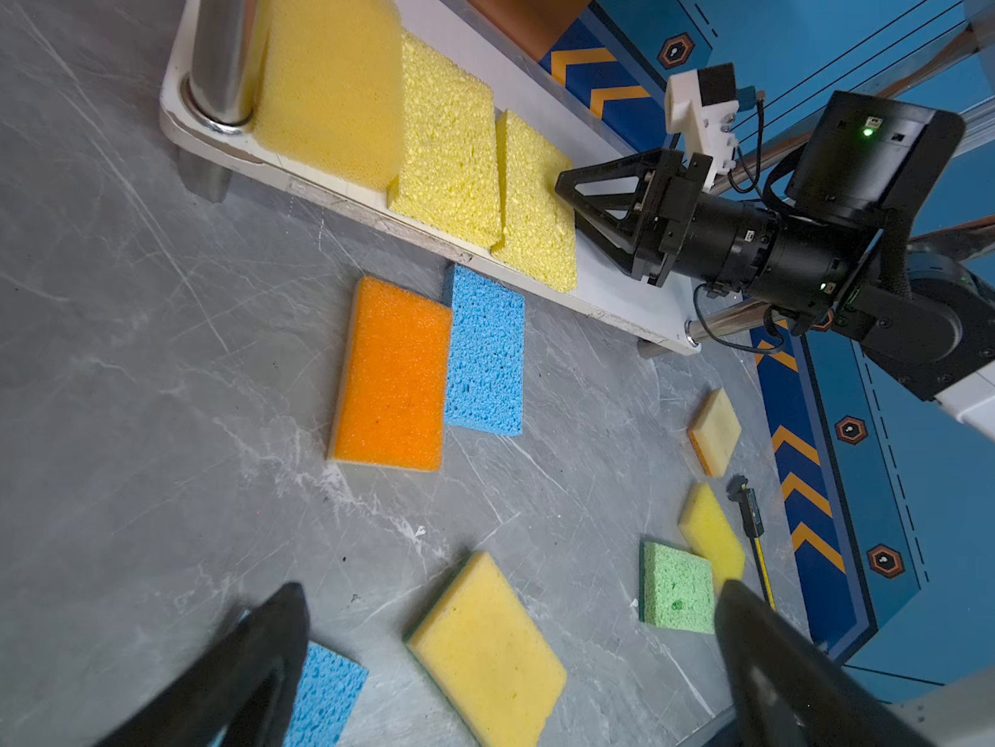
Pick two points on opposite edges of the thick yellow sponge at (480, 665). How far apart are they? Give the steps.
Actual span ≈ 7.5 cm
Edges: (444, 693), (536, 625)
Span in pixels = √((536 − 444)² + (693 − 625)²) = 114 px
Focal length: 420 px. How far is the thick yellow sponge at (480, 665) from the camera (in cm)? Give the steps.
Distance from the camera = focal length × actual span / span in pixels = 420 × 7.5 / 114 = 27.6 cm
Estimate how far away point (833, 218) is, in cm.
26.1
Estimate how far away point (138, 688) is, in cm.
18.4
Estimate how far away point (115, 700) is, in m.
0.179
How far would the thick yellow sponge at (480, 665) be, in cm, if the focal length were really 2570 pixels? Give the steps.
Distance from the camera = focal length × actual span / span in pixels = 2570 × 7.5 / 114 = 169.1 cm
